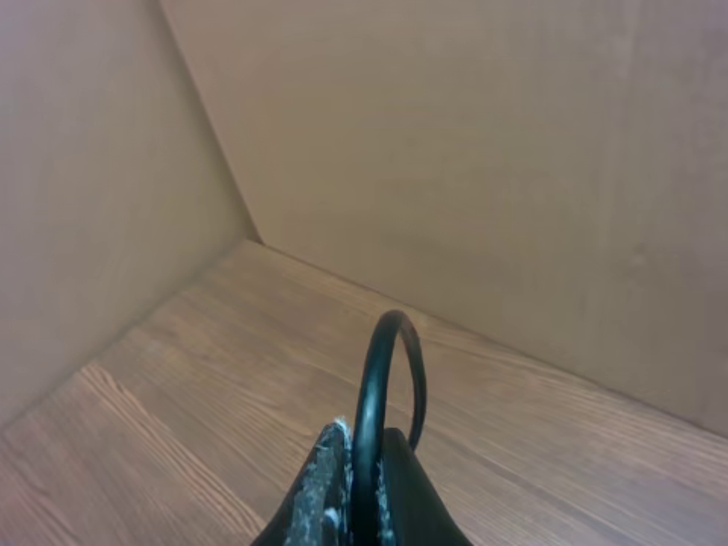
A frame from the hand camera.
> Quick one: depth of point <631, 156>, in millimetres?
Looks like 425 mm.
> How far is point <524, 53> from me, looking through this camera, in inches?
I'd say 16.9 in.
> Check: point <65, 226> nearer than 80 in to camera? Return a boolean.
true
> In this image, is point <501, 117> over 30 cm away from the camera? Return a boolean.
true
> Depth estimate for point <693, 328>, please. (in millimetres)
Somewhere near 492 mm.
